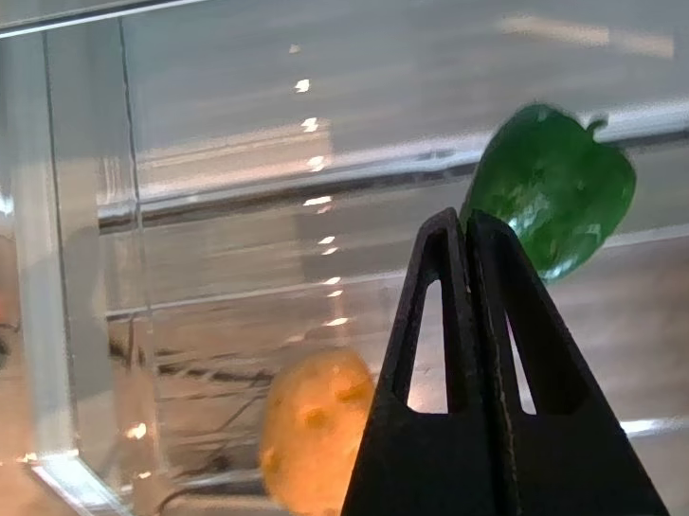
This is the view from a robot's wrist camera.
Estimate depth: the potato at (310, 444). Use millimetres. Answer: Roughly 297 millimetres from the viewpoint.
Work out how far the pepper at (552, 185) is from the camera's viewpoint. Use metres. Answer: 0.263 metres, roughly.
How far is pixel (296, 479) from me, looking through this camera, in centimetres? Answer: Close to 29.7 centimetres.
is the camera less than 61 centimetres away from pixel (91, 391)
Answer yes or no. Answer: Yes.
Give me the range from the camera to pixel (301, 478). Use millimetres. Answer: 296 millimetres or so.
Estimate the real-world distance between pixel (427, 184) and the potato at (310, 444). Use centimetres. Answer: Close to 19.6 centimetres.
